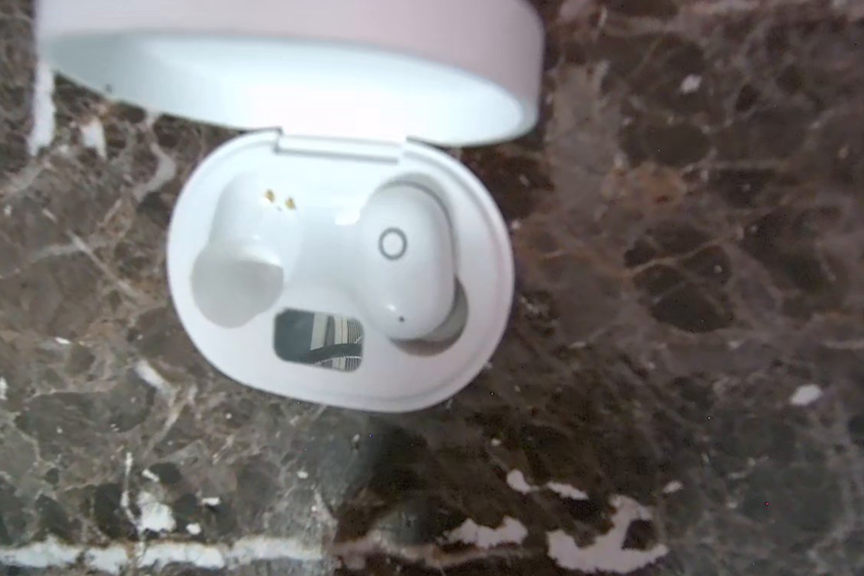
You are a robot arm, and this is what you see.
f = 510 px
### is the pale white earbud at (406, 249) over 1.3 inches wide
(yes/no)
no

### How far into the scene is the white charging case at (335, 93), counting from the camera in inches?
about 3.0 inches

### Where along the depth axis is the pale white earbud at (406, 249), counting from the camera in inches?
about 2.9 inches

